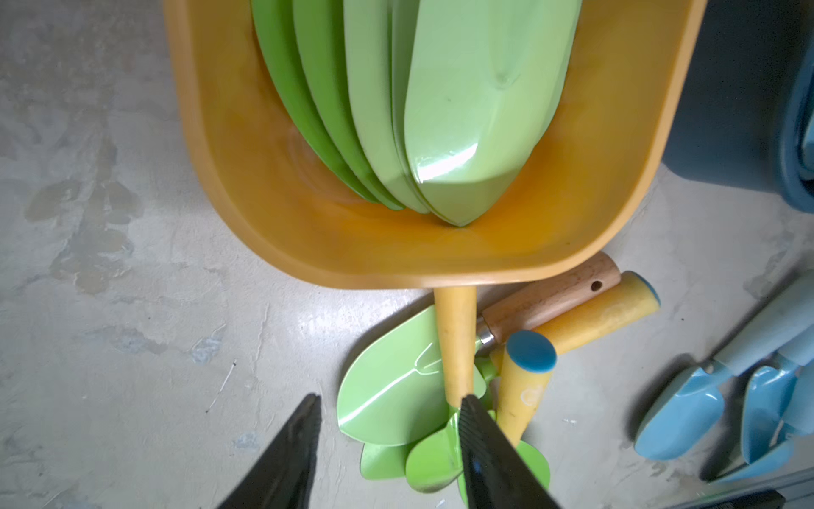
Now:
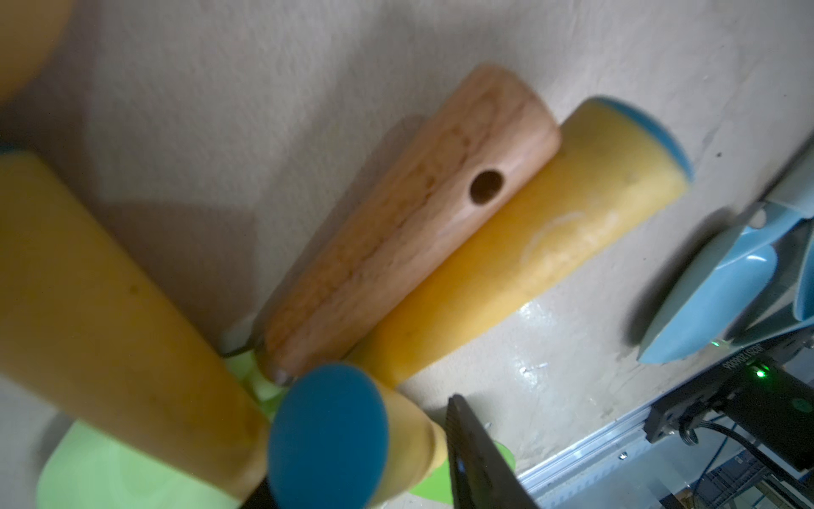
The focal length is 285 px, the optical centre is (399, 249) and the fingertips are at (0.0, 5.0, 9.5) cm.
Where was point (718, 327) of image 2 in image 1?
[689, 445]
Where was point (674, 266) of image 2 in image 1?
[659, 382]
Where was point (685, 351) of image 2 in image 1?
[666, 456]
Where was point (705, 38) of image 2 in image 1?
[672, 263]
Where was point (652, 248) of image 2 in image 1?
[647, 361]
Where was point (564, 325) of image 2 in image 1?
[592, 395]
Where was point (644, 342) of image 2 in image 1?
[637, 436]
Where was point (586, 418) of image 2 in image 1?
[591, 502]
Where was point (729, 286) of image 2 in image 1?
[695, 415]
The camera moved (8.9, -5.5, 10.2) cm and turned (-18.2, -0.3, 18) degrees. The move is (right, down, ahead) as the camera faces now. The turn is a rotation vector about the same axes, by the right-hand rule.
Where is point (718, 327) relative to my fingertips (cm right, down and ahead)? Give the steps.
Same point in image 1: (689, 445)
Lens distortion: small, but non-square pixels can throw off triangulation
Depth by eye ≈ 17.7 cm
Right of the camera ≈ 19.9 cm
Down from the camera ≈ 4.5 cm
From the fingertips = (right, down, depth) - fingertips = (19.9, 4.5, 17.7) - (0.0, 5.0, 9.5) = (19.9, -0.5, 8.2) cm
Between the fingers? no
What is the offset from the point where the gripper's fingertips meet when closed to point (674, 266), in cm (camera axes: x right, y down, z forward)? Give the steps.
Same point in image 1: (659, 382)
Lens distortion: small, but non-square pixels can throw off triangulation
Depth by eye ≈ 15.0 cm
Right of the camera ≈ 14.6 cm
Down from the camera ≈ 0.8 cm
From the fingertips = (right, down, depth) - fingertips = (14.6, 0.8, 15.0) - (0.0, 5.0, 9.5) = (14.6, -4.2, 5.5) cm
Between the fingers? no
